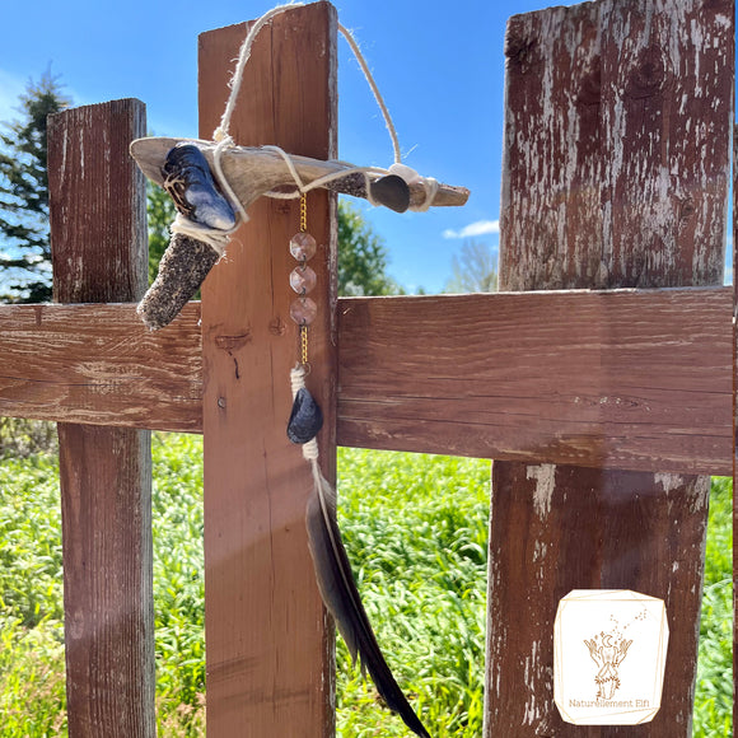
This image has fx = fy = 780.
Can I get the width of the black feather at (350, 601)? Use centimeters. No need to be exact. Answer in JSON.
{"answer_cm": 2}

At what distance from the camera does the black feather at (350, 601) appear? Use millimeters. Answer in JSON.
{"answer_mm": 471}

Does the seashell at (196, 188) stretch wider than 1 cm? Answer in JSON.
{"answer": true}

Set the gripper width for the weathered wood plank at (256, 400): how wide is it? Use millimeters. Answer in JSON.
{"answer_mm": 82}

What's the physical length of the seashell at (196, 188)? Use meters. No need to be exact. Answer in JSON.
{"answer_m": 0.05}

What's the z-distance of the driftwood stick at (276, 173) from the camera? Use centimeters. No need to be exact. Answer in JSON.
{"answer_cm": 46}

